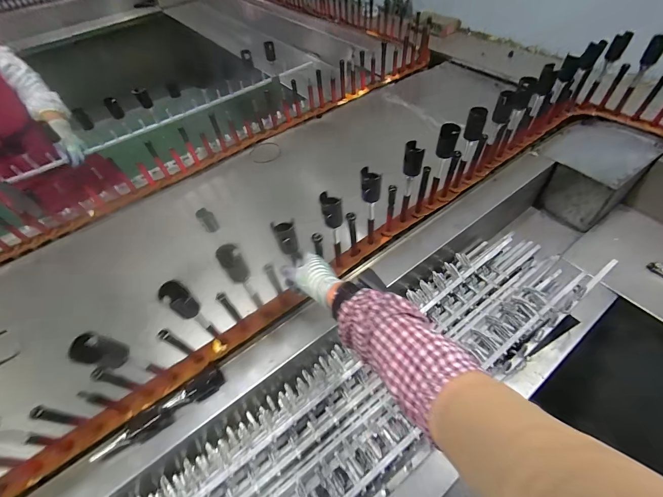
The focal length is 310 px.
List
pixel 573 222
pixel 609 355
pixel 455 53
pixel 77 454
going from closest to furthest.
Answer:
pixel 77 454 < pixel 609 355 < pixel 573 222 < pixel 455 53

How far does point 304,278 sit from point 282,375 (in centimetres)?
30.1

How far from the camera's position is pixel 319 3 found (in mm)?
1806

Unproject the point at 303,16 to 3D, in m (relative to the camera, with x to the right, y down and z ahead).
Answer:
(-0.194, -1.600, 2.111)

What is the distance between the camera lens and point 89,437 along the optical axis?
54.6 centimetres

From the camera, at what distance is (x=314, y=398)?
0.62 m

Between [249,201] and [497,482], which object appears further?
[249,201]

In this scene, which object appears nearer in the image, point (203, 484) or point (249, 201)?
point (203, 484)

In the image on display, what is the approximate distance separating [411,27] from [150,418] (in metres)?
1.74

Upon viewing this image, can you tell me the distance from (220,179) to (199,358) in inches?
25.09

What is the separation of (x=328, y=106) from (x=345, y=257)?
2.344 feet

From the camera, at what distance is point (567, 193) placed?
0.92 meters

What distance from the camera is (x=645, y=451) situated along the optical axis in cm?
83.8

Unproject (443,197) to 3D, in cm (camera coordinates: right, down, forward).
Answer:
(30.7, -14.0, 84.2)

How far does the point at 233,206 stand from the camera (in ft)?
3.38

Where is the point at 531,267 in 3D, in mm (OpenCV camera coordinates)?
(523, 51, 801)

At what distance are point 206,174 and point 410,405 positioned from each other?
0.98 m

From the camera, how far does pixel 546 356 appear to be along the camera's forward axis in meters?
0.75

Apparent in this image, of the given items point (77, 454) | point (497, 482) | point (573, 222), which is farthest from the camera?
point (573, 222)

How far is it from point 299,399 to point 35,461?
1.505 ft

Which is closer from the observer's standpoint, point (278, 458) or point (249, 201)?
point (278, 458)

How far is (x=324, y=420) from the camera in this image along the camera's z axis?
633 mm

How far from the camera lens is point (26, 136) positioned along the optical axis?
3.359 ft
